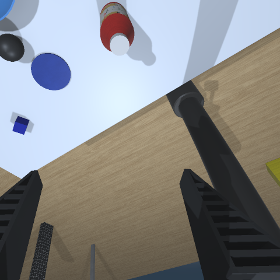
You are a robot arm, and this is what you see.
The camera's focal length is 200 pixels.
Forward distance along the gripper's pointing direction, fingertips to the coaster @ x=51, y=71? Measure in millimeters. 411 mm
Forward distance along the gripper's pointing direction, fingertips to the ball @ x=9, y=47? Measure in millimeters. 356 mm
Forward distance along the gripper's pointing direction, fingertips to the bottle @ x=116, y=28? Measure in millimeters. 261 mm
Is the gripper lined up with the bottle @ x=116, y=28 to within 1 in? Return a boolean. false
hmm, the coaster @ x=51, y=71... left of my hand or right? left
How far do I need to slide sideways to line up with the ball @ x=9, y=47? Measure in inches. 8.3 in to the left
